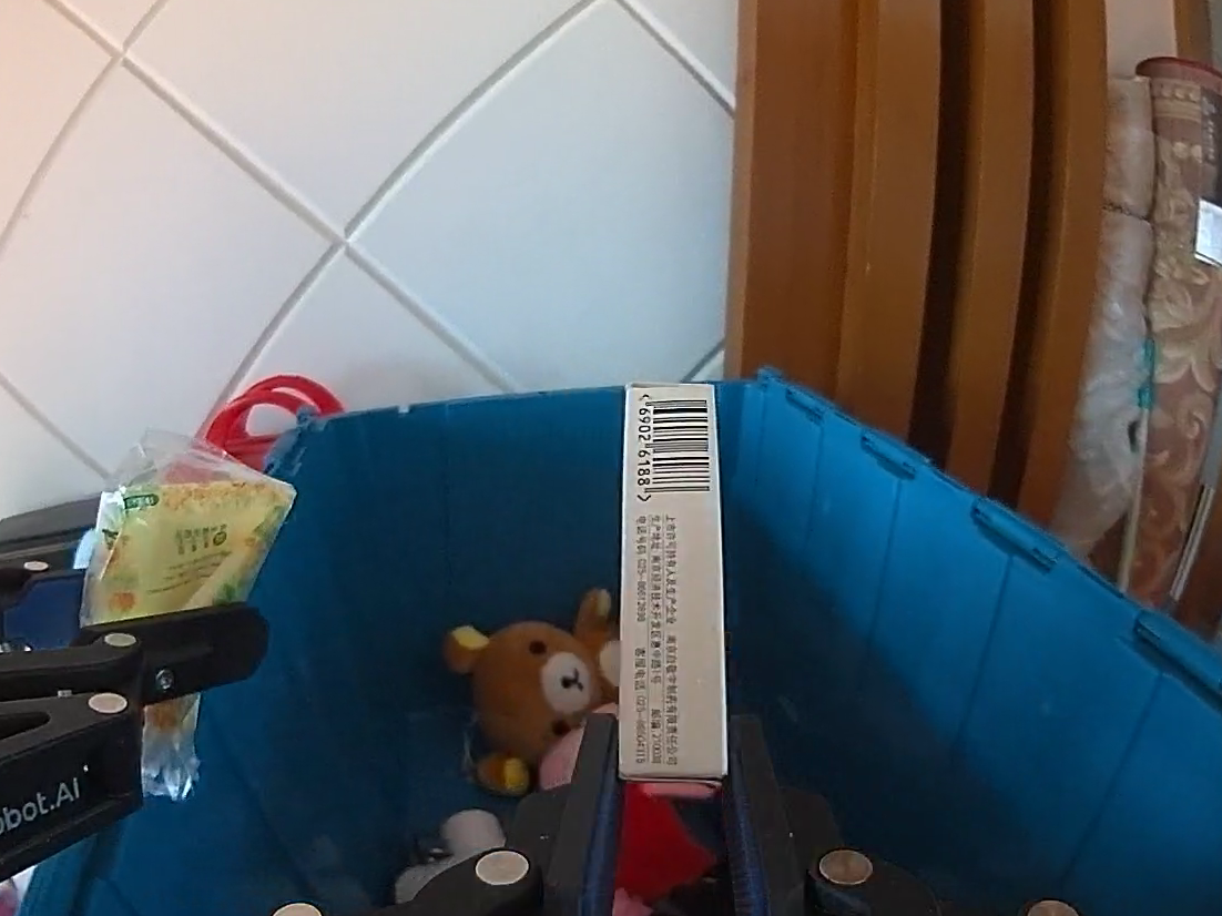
Query: Of the white carton and the brown bear plush, which one is farther from the camera?
Result: The brown bear plush.
Query: Not the length, the width: how wide is the white carton in inches?
Result: Roughly 0.6 inches.
